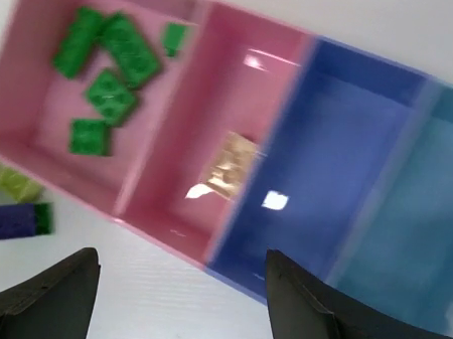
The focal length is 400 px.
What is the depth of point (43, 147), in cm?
38.1
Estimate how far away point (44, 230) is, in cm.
37.8
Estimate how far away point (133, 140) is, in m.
0.353
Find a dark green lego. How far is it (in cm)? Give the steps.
Position in the image: (84, 30)
Edge pixels: (63, 73), (95, 10)
Span in pixels = sqrt((95 - 63)**2 + (73 - 10)**2) = 71 px
True span ~ 6.1 cm
Depth = focal length * true span / span in pixels = 400 * 6.1 / 71 = 34.4 cm
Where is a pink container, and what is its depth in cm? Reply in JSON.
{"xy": [230, 79], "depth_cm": 32.6}
